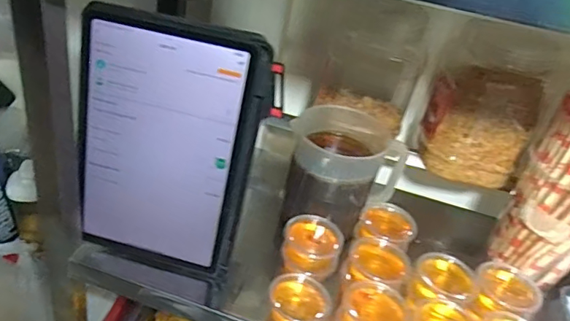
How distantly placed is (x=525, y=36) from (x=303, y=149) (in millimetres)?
270

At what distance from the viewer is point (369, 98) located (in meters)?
0.639

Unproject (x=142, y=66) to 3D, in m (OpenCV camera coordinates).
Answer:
(-0.132, -0.088, 0.444)

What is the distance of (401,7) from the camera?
0.591m

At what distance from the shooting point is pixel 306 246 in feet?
1.799

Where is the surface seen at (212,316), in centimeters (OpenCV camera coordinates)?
(-14.1, 29.9, 93.2)

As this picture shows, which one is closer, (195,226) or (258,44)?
(258,44)

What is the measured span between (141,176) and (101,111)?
0.077 m

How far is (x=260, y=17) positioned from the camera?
0.627 m

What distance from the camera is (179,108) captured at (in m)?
0.457

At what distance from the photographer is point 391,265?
21.95 inches

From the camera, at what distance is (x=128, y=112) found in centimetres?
46.3

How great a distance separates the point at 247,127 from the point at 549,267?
15.40 inches

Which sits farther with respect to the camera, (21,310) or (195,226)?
(21,310)

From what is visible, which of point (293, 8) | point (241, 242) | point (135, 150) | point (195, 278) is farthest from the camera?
point (241, 242)

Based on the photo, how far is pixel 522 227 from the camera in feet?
1.941

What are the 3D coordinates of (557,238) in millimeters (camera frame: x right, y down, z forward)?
(290, 83, 568)

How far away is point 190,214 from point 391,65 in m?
0.299

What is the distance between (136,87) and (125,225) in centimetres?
16.1

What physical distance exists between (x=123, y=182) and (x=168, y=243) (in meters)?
0.084

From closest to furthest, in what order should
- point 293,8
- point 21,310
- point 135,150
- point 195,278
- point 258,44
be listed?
point 258,44 → point 135,150 → point 195,278 → point 293,8 → point 21,310

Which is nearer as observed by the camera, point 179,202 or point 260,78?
point 260,78

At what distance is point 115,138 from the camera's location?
0.481 m
